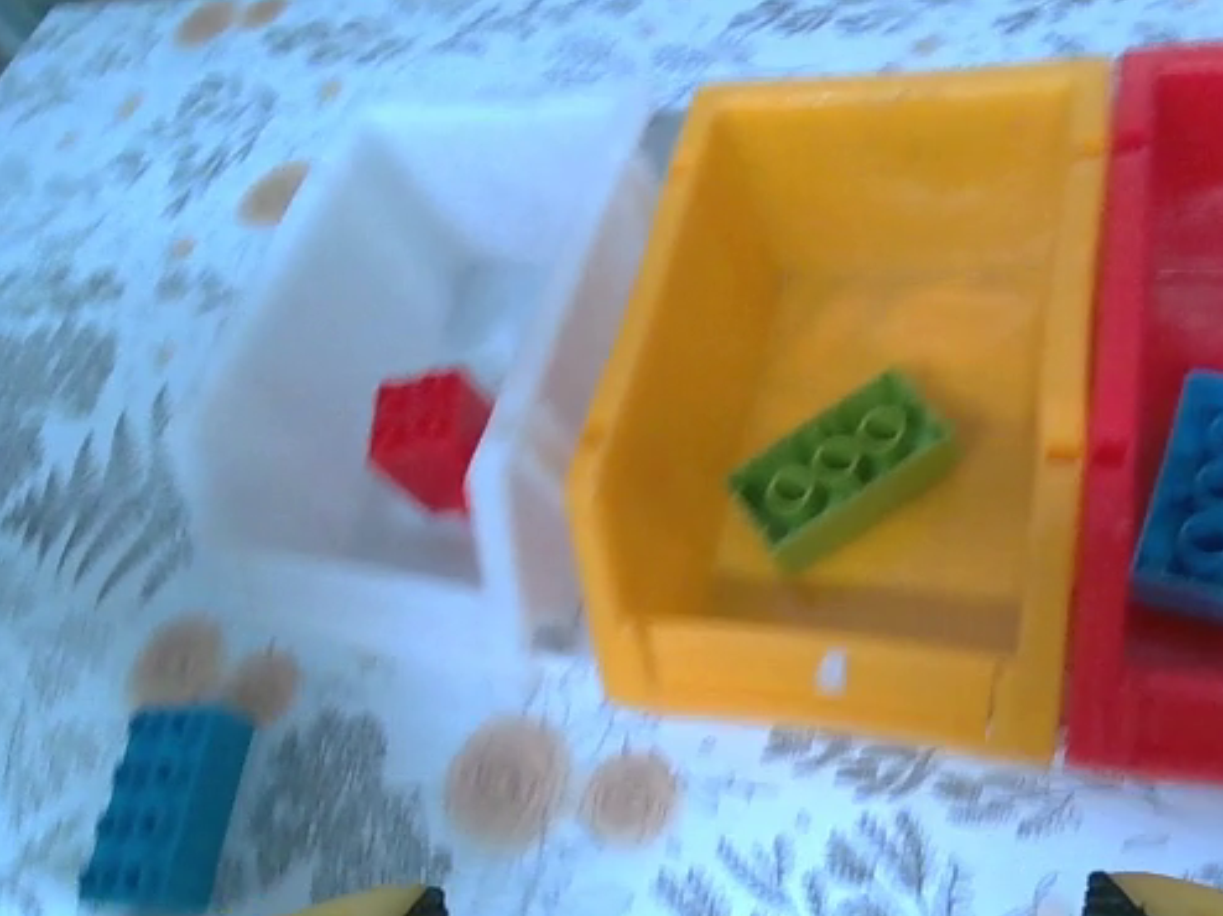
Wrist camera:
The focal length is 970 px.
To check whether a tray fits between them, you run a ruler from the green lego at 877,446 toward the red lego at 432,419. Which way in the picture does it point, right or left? Left.
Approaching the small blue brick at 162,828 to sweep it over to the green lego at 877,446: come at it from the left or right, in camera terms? Left.
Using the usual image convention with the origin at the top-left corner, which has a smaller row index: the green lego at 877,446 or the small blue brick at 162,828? The green lego.
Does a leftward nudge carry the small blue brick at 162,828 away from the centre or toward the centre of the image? Away from the centre.
